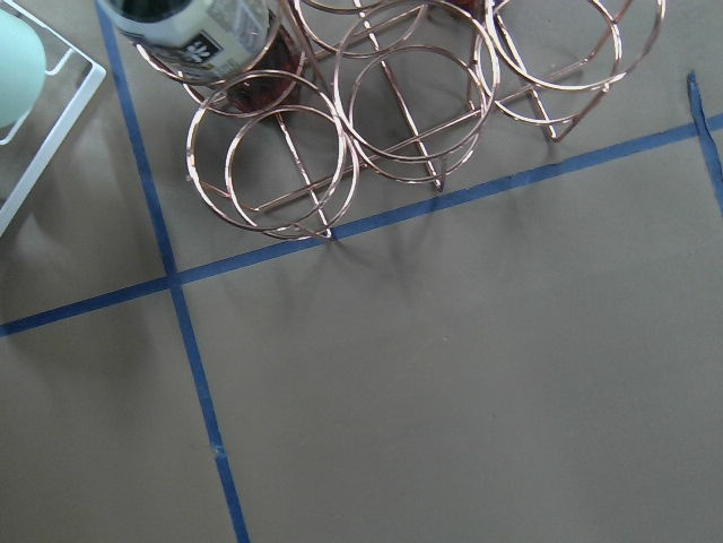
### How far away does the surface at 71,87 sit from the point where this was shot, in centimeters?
41.4 centimeters.

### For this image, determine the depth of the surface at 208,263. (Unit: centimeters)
40.3 centimeters.

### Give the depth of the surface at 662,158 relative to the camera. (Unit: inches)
14.5 inches.

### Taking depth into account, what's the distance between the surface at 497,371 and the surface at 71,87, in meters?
0.394 meters.

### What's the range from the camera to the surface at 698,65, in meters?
0.366 meters.

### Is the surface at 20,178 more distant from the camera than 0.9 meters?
No.

